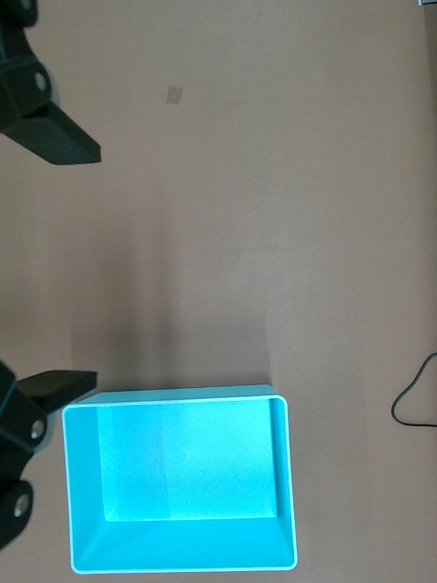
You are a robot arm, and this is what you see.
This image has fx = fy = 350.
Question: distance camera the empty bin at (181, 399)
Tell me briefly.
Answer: The distance from the camera to the empty bin at (181, 399) is 19.7 in.

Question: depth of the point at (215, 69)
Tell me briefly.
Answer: Looking through the camera, the point at (215, 69) is about 23.6 in away.

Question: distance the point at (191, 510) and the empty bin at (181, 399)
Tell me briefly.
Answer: The 3D distance between the point at (191, 510) and the empty bin at (181, 399) comes to 9.0 in.

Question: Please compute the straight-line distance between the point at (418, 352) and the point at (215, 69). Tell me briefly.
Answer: The point at (215, 69) lies at a distance from the point at (418, 352) of about 23.0 in.

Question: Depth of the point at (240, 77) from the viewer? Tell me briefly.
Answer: The point at (240, 77) has a depth from the camera of 23.5 in.

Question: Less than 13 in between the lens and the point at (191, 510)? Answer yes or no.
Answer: No

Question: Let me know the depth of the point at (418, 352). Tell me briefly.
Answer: The camera sees the point at (418, 352) at a depth of 22.6 in.

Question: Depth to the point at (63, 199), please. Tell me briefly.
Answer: The z-distance from the camera to the point at (63, 199) is 24.0 in.

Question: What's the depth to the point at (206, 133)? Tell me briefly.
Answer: Seen from the camera, the point at (206, 133) lies at a depth of 23.5 in.

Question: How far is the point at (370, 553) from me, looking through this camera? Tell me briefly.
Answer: The estimated depth of the point at (370, 553) from the camera is 22.5 in.

